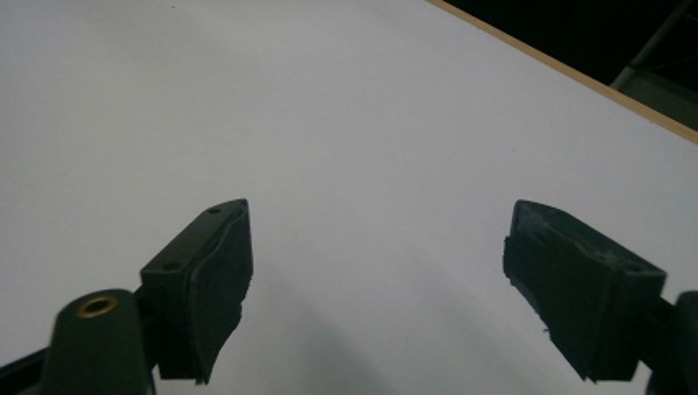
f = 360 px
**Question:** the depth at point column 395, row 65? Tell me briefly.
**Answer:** Measured from the camera, point column 395, row 65 is 303 millimeters away.

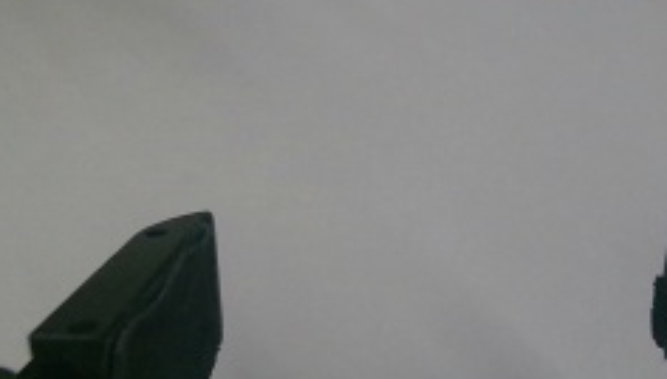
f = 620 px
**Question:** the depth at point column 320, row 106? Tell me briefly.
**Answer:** Measured from the camera, point column 320, row 106 is 234 millimeters away.

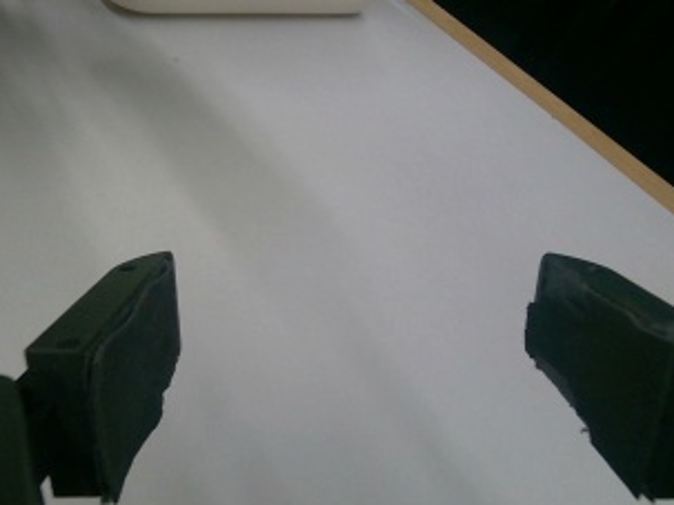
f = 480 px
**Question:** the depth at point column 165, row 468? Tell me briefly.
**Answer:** Measured from the camera, point column 165, row 468 is 156 millimeters away.

